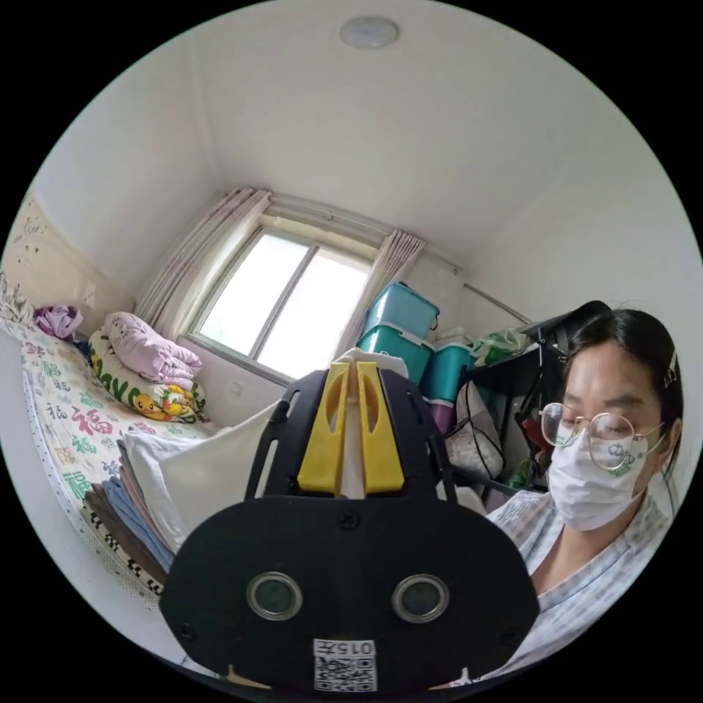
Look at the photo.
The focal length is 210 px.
What's the distance to the point at [267, 384] from the camera position? Approx. 1.63 meters
What is the true 3D distance from the point at [419, 206] to the point at [469, 296]? Approx. 1.13 meters
depth from camera for the point at [211, 404] Approx. 1.48 meters
Tell me how far into the scene the point at [438, 267] sits, measured from the camera. Approx. 2.23 meters
What's the distance to the point at [273, 256] from the camera position? Approx. 2.13 meters
